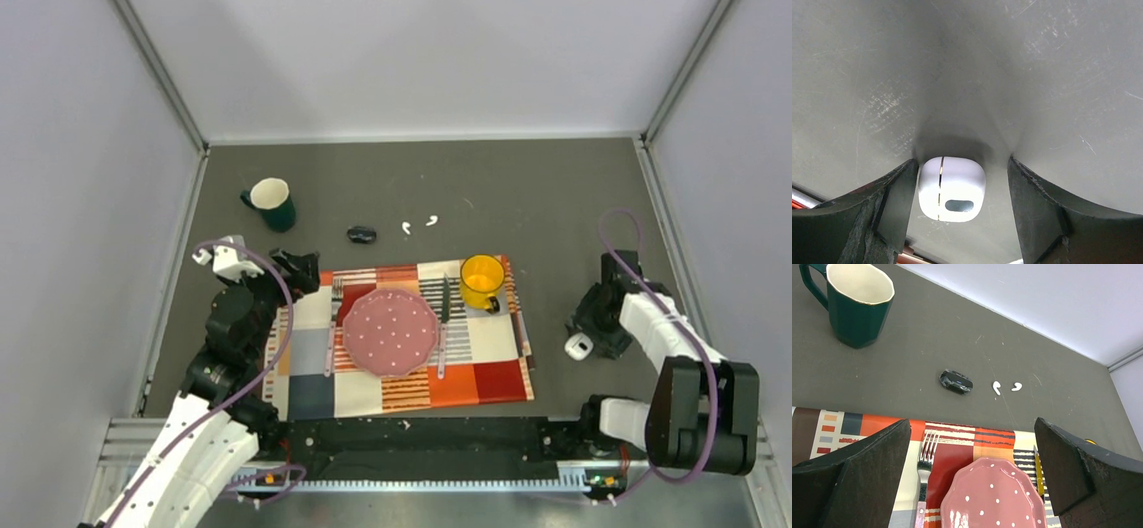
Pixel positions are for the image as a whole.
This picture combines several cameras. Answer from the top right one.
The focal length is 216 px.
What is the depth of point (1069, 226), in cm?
6.2
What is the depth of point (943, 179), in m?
0.13
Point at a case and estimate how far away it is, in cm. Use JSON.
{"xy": [951, 188], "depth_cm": 13.2}
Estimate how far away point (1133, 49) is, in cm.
10.6
